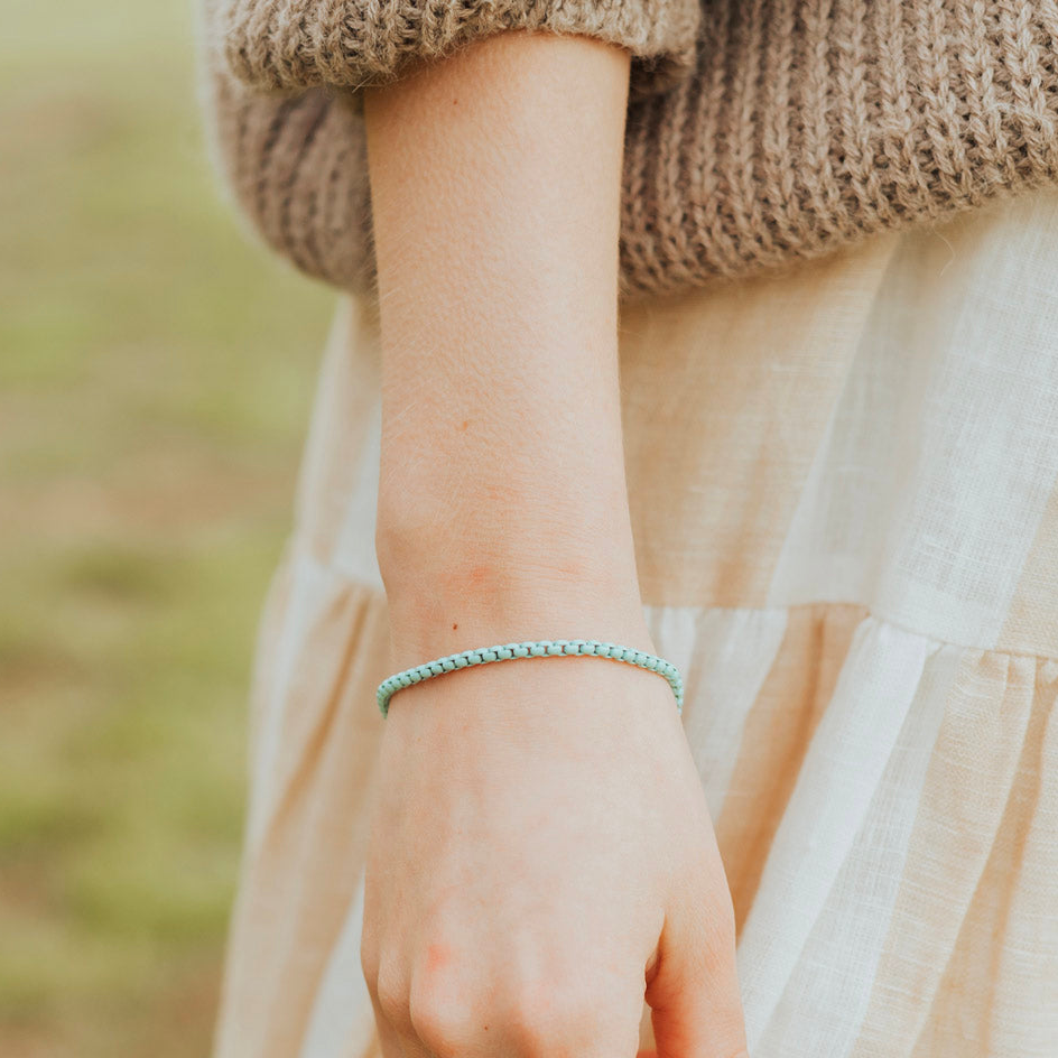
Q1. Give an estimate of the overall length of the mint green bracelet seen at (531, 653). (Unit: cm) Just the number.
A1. 6.2

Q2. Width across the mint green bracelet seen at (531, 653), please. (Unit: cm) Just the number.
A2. 0.3

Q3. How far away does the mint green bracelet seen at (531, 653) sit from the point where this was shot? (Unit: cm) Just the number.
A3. 43.8

